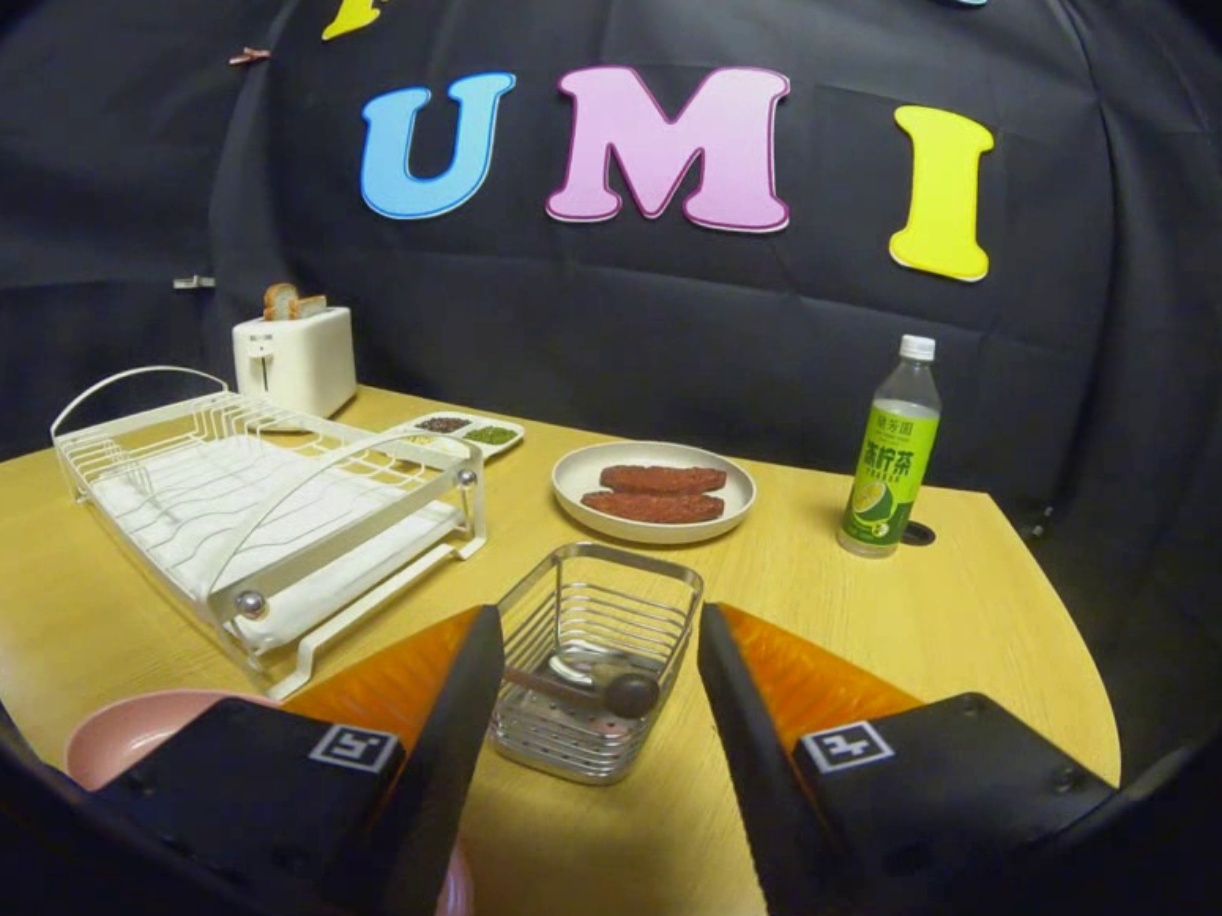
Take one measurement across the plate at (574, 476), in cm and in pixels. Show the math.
Physical span ≈ 18.7 cm
Opposite edges: (555, 492), (754, 492)
Span in pixels = 754 - 555 = 199 px
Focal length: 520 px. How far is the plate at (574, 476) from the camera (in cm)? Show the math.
Distance from the camera = focal length × physical span / span in pixels = 520 × 18.7 / 199 = 48.9 cm
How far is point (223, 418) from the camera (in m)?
0.51
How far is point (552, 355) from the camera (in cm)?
73.2
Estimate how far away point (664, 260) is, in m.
0.66
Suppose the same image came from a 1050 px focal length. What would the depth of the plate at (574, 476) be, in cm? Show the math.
Distance from the camera = focal length × physical span / span in pixels = 1050 × 18.7 / 199 = 98.7 cm
